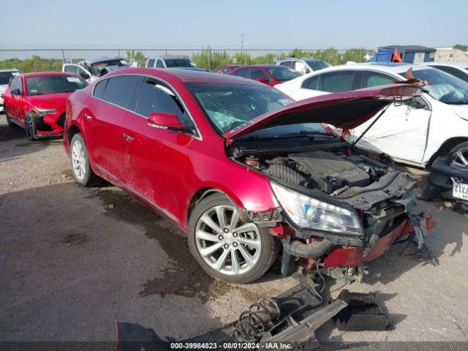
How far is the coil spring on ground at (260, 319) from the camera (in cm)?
255.5
